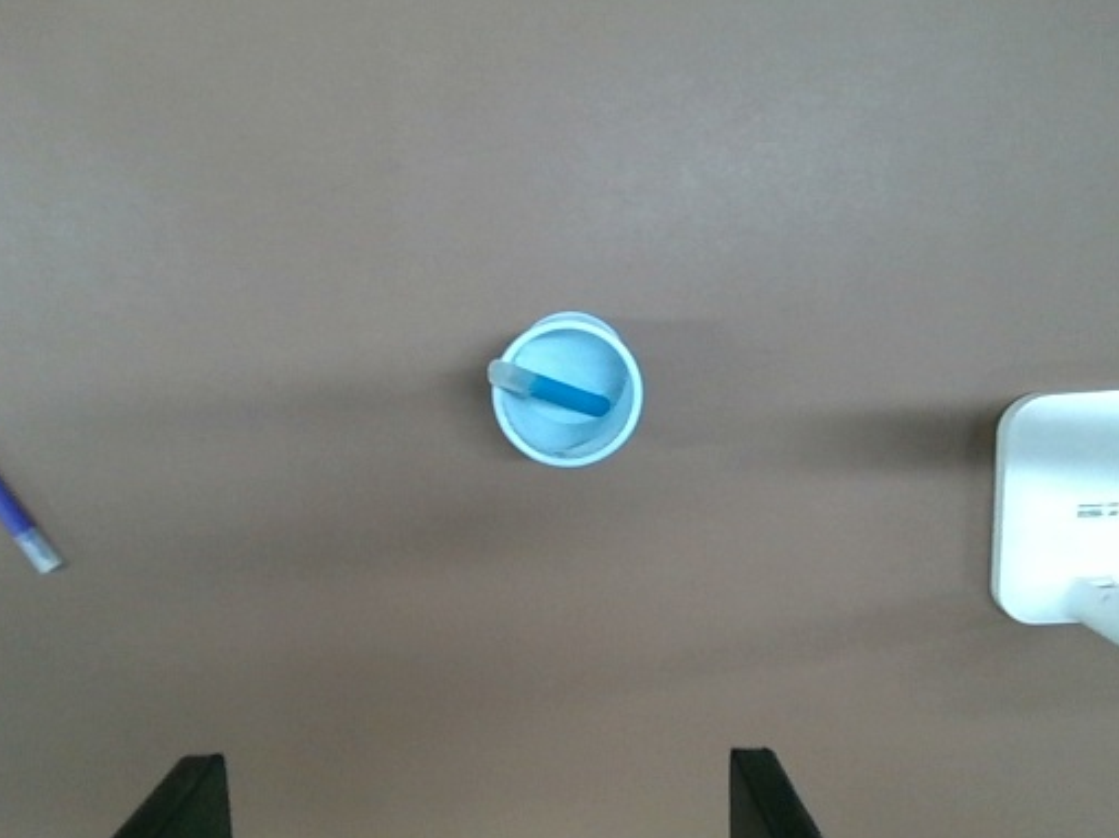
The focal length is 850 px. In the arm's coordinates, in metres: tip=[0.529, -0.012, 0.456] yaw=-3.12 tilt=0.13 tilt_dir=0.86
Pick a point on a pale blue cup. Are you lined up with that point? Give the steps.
Pale blue cup: pixel (604, 428)
Spot straight below the gripper: (567, 412)
Gap right in the picture ≈ 0.025 m
Gap up in the picture ≈ -0.009 m
Picture right, in the arm's axes = (cos(yaw), sin(yaw)) = (cos(-3.12), sin(-3.12)) = (-1.000, -0.022)
Picture up, in the arm's axes = (-sin(yaw), cos(yaw)) = (0.022, -1.000)
Move = gap right * picture right + gap up * picture up = 0.025 * (-1.000, -0.022) + (-0.009) * (0.022, -1.000) = (-0.025, 0.008) m
New position = tip + move = (0.529, -0.012) + (-0.025, 0.008) = (0.504, -0.004) m
Distance to move = sqrt((-0.025)^2 + 0.008^2) = 0.026 m
Lined up (within 0.02 m)? 0.026 >= 0.02, so no
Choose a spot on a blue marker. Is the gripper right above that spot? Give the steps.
Blue marker: pixel (562, 391)
Spot straight below the gripper: (567, 412)
Gap right in the picture ≈ -0.003 m
Gap up in the picture ≈ 0.016 m
Picture right, in the arm's axes = (cos(yaw), sin(yaw)) = (cos(-3.12), sin(-3.12)) = (-1.000, -0.022)
Picture up, in the arm's axes = (-sin(yaw), cos(yaw)) = (0.022, -1.000)
Move = gap right * picture right + gap up * picture up = -0.003 * (-1.000, -0.022) + 0.016 * (0.022, -1.000) = (0.003, -0.016) m
New position = tip + move = (0.529, -0.012) + (0.003, -0.016) = (0.532, -0.028) m
Distance to move = sqrt(0.003^2 + (-0.016)^2) = 0.016 m
Lined up (within 0.02 m)? 0.016 < 0.02, so yes
